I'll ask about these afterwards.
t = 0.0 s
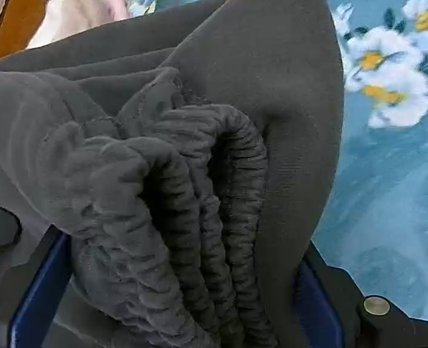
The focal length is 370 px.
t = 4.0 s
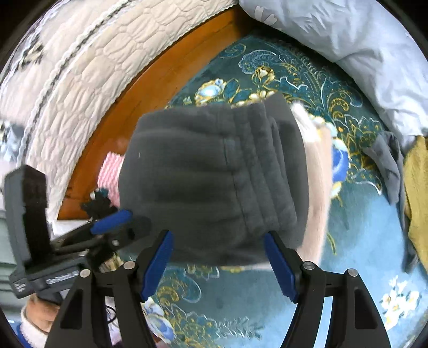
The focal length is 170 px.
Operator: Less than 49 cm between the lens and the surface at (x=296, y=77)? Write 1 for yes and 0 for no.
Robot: 1
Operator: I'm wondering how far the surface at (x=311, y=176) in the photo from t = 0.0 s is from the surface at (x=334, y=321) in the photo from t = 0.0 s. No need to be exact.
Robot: About 4 cm
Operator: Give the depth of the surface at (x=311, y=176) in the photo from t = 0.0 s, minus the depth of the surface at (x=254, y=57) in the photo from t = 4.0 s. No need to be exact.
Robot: -22 cm
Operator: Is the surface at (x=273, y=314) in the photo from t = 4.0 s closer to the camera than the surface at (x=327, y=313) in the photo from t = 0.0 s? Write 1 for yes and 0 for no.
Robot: 0
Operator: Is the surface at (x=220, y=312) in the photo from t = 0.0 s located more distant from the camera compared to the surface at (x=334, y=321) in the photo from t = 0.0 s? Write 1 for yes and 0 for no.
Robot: 1
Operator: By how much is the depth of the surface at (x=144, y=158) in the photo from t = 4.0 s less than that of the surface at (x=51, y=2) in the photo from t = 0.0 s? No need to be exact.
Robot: 42 cm
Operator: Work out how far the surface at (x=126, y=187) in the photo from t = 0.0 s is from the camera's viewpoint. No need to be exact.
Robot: About 8 cm
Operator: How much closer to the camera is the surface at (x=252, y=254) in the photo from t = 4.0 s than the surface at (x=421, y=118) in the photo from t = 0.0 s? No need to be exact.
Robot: 17 cm
